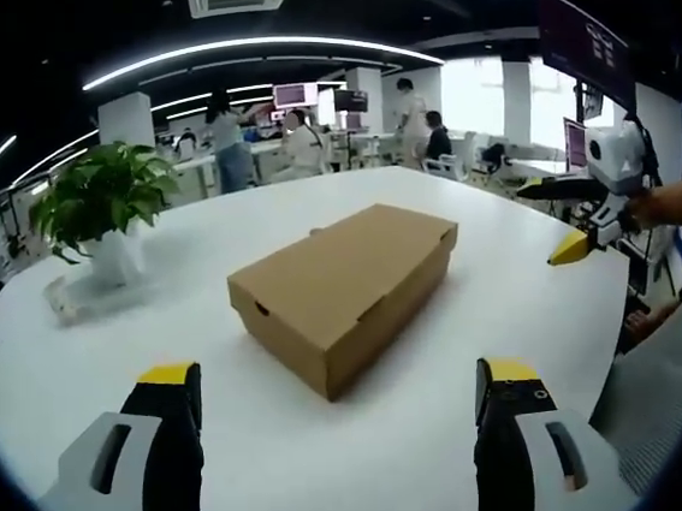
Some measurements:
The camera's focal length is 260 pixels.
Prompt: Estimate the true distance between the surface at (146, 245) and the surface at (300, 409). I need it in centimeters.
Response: 65.7 cm

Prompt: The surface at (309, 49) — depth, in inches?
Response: 161.2 in

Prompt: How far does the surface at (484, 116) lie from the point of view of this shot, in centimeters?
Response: 410.8 cm

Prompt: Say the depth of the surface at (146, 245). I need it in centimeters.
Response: 57.6 cm

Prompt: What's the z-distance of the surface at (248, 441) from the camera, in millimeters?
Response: 179 mm

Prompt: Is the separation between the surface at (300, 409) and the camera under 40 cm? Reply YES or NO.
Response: YES

